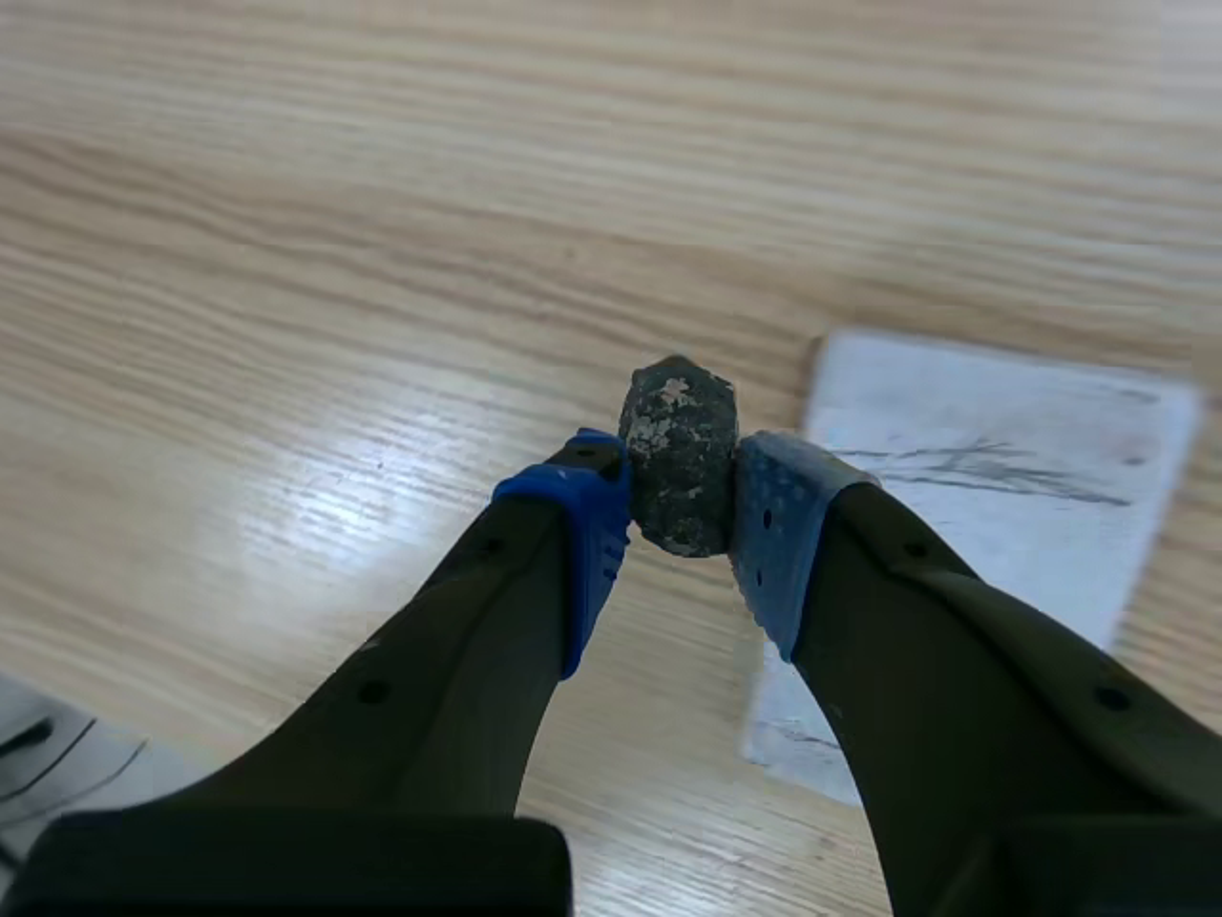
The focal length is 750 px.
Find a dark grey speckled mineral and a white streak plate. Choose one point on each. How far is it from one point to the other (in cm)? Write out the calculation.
Dark grey speckled mineral: pixel (680, 451), depth ≈ 13.8 cm
White streak plate: pixel (976, 512), depth ≈ 13.6 cm
Gap across the image ≈ 5.5 cm
Depth gap = 13.8 − 13.6 = 0.2 cm
Distance = √(gap across the image² + depth gap²) = √(5.5² + 0.2²) = 5.5 cm
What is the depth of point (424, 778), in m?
0.072
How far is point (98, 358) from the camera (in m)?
0.226
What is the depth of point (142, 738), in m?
0.273
